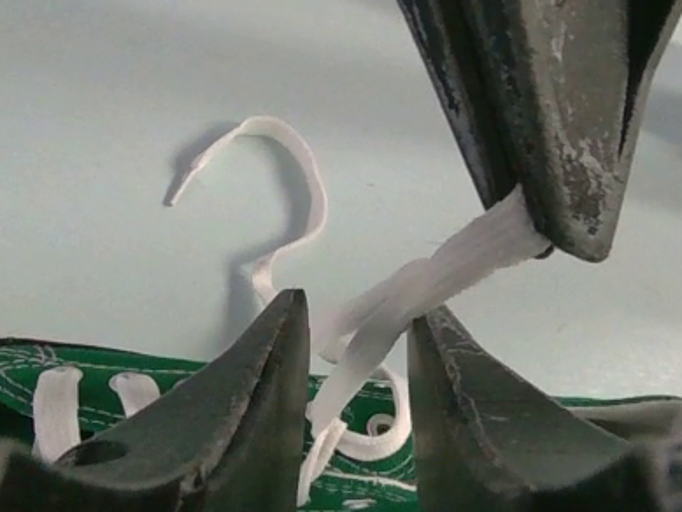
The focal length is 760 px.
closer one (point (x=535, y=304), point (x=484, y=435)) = point (x=484, y=435)
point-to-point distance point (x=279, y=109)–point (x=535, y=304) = 5.5 inches
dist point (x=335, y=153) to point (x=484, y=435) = 10.3 inches
